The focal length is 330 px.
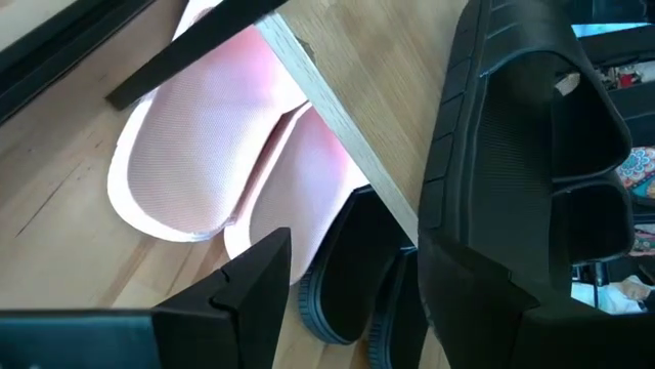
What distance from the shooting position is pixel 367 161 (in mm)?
142

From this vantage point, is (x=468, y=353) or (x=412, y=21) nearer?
(x=468, y=353)

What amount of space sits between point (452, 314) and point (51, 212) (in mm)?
202

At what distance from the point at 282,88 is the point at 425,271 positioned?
0.205m

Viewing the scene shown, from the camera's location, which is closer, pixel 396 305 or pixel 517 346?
pixel 517 346

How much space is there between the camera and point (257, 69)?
0.250m

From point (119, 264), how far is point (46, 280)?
3.3 cm

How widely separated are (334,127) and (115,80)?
0.156 metres

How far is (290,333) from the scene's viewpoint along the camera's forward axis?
276 mm

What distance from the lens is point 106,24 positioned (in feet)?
0.641

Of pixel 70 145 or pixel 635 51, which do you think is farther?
pixel 635 51

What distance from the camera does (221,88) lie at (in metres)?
0.230

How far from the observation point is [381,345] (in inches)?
12.72

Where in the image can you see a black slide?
(532,144)

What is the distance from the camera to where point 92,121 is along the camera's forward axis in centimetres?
19.2

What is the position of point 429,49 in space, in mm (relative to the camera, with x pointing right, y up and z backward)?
(56, 77, -185)

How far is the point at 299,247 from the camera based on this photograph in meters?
0.261

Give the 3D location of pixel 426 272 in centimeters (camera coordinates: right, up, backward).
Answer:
(2.7, -2.4, -9.4)
